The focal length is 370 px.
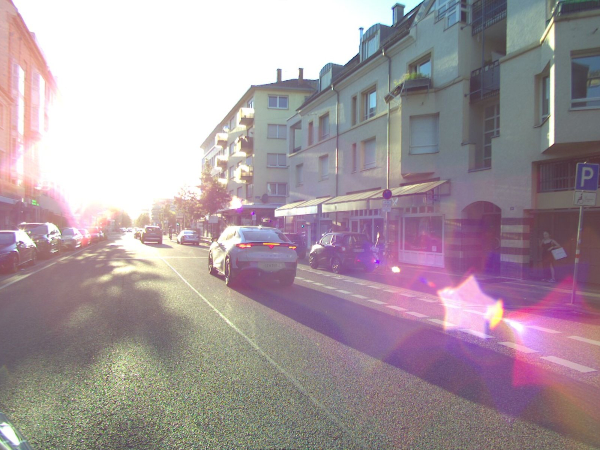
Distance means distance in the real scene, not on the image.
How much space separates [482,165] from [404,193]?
10.7 ft

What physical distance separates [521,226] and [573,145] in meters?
2.87

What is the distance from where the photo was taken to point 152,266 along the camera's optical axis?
1511cm

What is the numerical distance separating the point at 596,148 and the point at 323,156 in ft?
53.5

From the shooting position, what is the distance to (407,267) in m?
16.7

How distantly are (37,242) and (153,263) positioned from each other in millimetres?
6276

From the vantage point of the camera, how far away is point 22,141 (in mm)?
26791

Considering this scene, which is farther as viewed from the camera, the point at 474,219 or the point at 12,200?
the point at 12,200

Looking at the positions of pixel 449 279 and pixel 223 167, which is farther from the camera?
pixel 223 167

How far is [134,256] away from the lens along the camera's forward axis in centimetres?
2005

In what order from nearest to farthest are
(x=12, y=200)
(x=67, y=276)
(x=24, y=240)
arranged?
(x=67, y=276) → (x=24, y=240) → (x=12, y=200)

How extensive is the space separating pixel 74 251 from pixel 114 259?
26.9 feet

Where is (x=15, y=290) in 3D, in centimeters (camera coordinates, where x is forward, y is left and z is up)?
(916, 717, -159)

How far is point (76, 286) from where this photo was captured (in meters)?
9.70

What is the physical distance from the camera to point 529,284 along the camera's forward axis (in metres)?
11.9

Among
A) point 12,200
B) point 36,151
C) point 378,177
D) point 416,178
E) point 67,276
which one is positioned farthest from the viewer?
point 36,151

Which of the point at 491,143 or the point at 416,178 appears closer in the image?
the point at 491,143

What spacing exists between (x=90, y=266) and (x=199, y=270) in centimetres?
490

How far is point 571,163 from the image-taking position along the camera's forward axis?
11.5m

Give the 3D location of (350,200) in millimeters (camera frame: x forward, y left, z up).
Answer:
(19829, -2650, 1266)

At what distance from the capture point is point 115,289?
30.3ft

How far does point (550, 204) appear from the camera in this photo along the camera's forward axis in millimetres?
12015

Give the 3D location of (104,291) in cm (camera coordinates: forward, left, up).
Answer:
(895, 477, -157)
